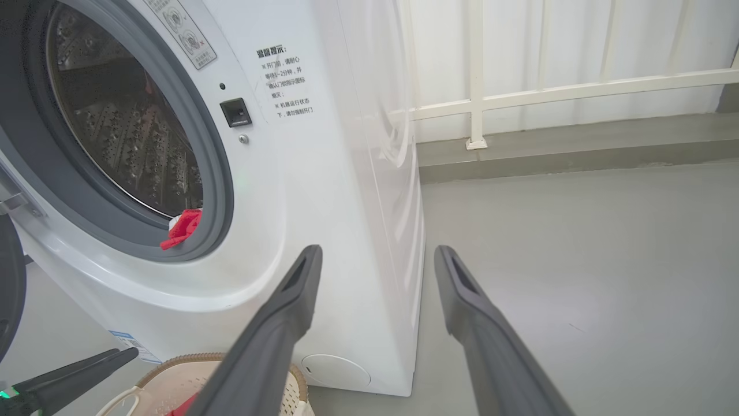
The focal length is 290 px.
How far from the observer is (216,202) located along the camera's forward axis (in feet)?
0.922

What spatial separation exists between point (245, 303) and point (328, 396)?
0.222 meters

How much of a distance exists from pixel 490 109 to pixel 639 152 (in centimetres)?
45.0

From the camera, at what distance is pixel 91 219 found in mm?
357

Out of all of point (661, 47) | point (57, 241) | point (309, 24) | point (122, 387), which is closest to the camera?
point (309, 24)

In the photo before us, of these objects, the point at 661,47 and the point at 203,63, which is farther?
the point at 661,47

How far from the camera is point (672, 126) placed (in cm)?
81.4

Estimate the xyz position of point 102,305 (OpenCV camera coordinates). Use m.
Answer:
(-0.431, 0.120, 0.439)

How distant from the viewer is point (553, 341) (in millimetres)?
442

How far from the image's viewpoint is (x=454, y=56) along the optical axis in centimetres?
86.7

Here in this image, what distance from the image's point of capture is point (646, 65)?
0.792 m

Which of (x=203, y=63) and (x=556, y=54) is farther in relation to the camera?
(x=556, y=54)

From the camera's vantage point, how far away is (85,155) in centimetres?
38.5

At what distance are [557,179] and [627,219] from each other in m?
0.234

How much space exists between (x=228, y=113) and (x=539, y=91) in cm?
96.7

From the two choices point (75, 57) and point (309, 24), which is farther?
point (75, 57)

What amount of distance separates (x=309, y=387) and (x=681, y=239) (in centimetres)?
76.4

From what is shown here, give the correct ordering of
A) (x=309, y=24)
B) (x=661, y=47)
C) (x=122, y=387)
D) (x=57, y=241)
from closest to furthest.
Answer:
(x=309, y=24) → (x=57, y=241) → (x=122, y=387) → (x=661, y=47)

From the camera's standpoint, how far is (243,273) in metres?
0.342

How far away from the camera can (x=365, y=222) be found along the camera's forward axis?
0.239 meters

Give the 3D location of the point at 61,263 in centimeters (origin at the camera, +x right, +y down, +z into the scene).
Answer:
(-44.8, 4.8, 39.0)

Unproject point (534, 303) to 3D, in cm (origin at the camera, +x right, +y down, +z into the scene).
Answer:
(29.5, 13.1, 51.0)

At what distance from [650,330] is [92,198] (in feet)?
2.712
